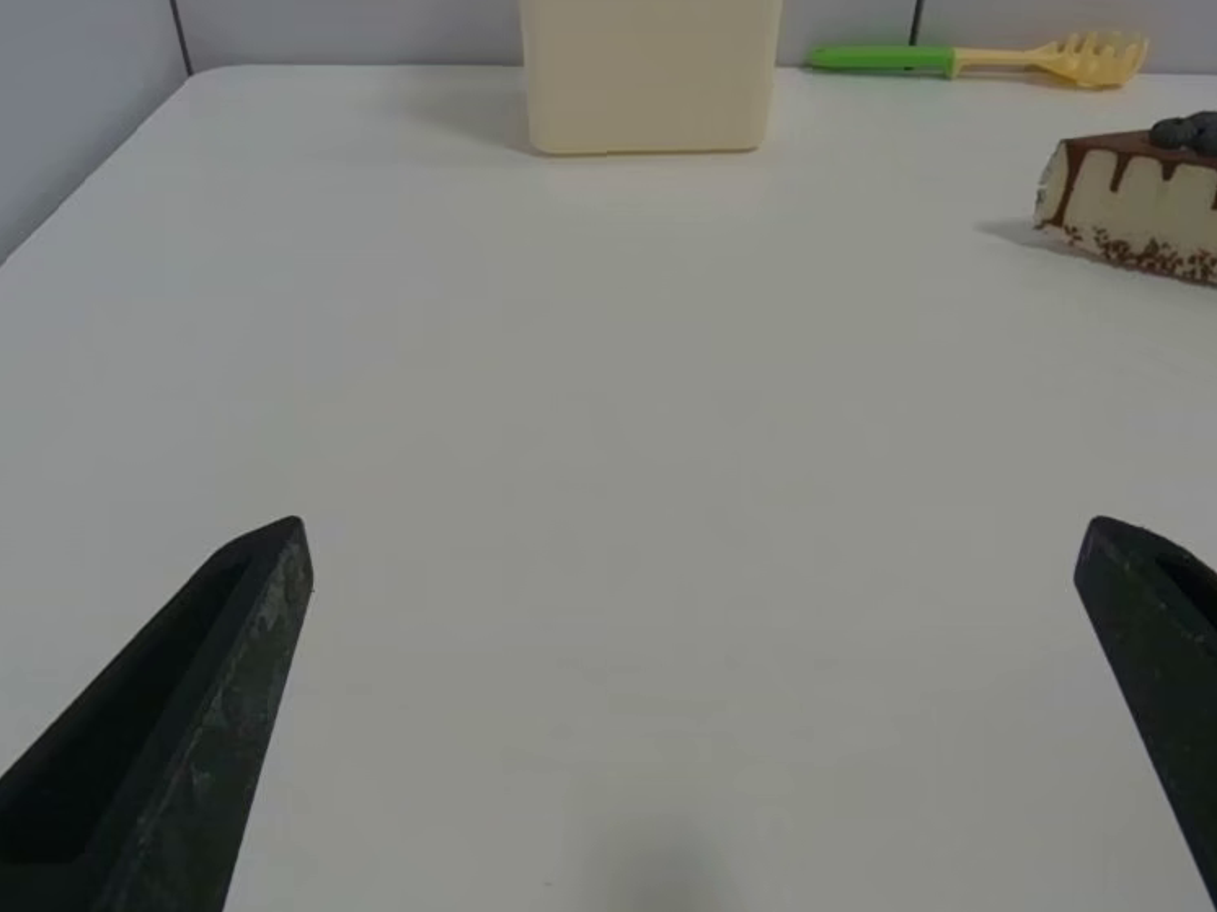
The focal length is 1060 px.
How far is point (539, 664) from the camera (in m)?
0.244
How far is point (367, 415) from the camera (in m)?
0.321
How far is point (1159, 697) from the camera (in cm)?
10.6
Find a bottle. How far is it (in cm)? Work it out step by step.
Position in the image: (646, 46)
Endpoints: (526, 66), (774, 66)
Size in the image = 774 - 526 = 248 px
Physical size ≈ 10.7 cm
Depth = focal length × physical size / size in the image = 1060 × 10.7 / 248 = 45.7 cm
